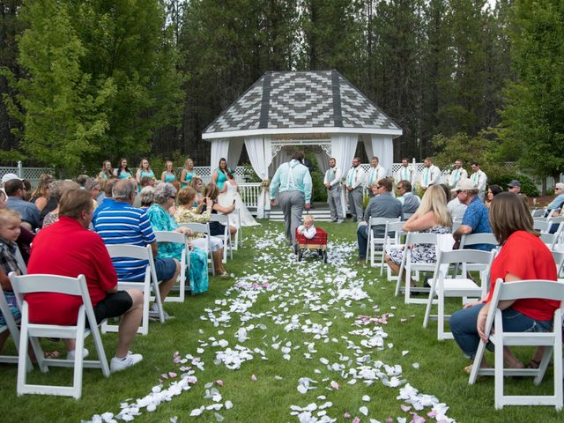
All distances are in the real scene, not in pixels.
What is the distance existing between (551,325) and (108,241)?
13.1 ft

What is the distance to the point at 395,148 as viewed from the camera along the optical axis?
3941 centimetres

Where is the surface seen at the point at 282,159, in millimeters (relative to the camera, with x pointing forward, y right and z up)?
(23922, 20, 2371)

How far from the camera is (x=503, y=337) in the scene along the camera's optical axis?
3.57m

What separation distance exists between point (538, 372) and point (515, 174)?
928 inches

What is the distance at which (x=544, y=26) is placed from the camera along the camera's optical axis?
2158 centimetres

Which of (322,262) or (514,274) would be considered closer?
(514,274)

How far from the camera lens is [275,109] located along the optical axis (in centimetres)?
1931

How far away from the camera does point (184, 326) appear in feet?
18.5

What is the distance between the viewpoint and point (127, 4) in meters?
23.5

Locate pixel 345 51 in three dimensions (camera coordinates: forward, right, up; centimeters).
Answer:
(3425, 408, 1035)

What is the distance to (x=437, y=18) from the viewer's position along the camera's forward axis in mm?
37812

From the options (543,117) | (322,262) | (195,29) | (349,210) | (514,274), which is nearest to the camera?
(514,274)

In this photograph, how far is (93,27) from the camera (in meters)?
22.6

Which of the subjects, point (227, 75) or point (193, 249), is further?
point (227, 75)

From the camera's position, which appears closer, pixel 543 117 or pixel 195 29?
pixel 543 117

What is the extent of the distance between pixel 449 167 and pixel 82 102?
14902mm

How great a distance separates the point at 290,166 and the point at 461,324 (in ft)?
22.3

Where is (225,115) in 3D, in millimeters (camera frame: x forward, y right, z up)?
(20281, -2179, 3699)

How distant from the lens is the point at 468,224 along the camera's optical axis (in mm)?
6566

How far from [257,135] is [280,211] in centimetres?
282

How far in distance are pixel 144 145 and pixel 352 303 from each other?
20630 millimetres

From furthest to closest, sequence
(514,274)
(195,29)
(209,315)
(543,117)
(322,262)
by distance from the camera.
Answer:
1. (195,29)
2. (543,117)
3. (322,262)
4. (209,315)
5. (514,274)
